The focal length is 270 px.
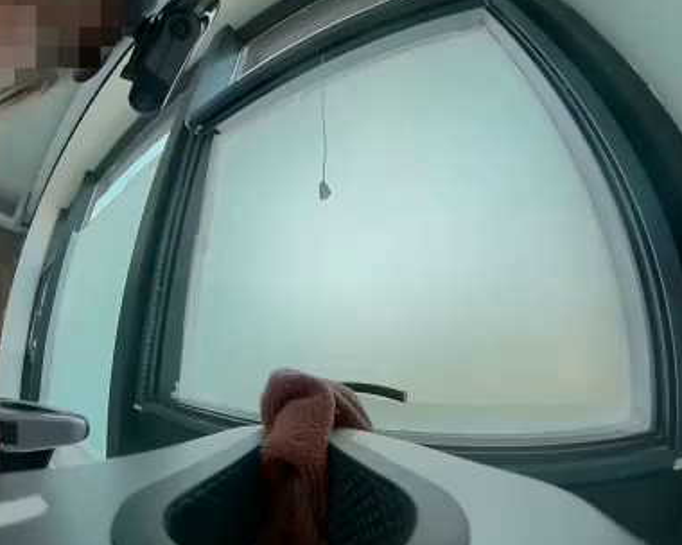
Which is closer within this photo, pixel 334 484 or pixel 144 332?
pixel 334 484

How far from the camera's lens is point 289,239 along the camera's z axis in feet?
1.634

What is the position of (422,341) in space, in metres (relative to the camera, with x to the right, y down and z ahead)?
(0.108, 0.089, 0.346)

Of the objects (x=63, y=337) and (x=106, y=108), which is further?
(x=106, y=108)

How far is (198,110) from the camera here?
0.666 m

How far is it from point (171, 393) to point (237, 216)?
1.420ft

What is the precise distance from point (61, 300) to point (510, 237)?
2439mm

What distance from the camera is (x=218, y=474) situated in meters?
0.056

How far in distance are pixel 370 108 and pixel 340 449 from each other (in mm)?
590

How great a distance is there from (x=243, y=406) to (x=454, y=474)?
0.453m

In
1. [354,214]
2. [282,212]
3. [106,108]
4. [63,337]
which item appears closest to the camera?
[354,214]

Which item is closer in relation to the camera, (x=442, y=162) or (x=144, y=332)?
(x=442, y=162)

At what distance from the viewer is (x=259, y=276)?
0.502m

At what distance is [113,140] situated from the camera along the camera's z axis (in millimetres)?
1487

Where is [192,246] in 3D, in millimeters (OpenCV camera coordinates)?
(-367, -71, 617)

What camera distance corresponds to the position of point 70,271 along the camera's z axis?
54.37 inches

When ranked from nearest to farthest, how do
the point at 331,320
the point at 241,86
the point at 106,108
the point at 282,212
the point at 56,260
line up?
1. the point at 331,320
2. the point at 282,212
3. the point at 241,86
4. the point at 106,108
5. the point at 56,260

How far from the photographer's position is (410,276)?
1.251ft

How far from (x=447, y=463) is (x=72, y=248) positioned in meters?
2.509

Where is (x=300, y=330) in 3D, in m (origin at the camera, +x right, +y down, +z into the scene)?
(-0.064, 0.094, 0.426)

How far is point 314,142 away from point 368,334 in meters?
0.415

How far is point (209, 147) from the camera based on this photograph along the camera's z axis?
71.5cm

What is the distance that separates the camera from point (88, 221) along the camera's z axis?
1.501m
